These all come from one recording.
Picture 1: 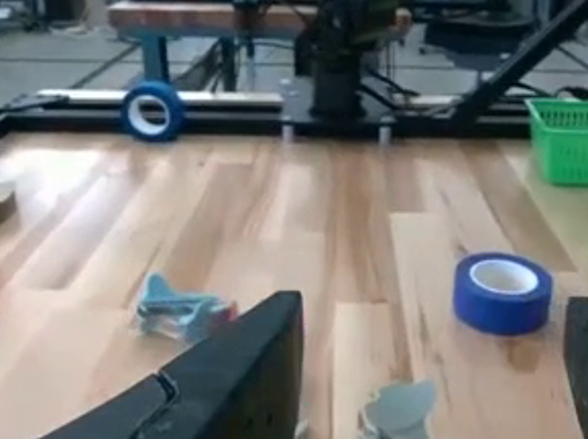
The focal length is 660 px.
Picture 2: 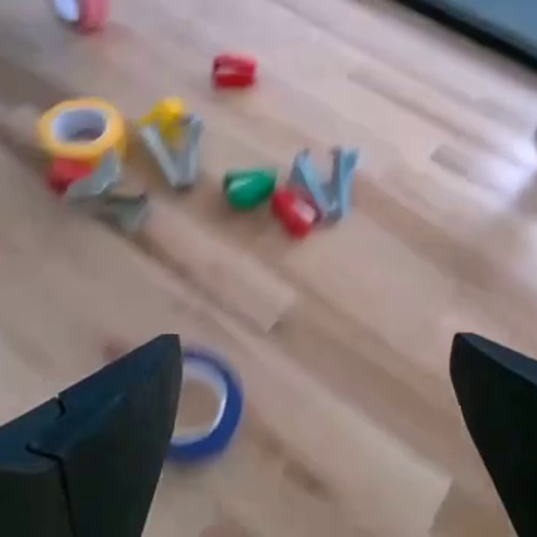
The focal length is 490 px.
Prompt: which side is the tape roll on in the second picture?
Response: left

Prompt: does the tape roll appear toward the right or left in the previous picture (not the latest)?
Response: right

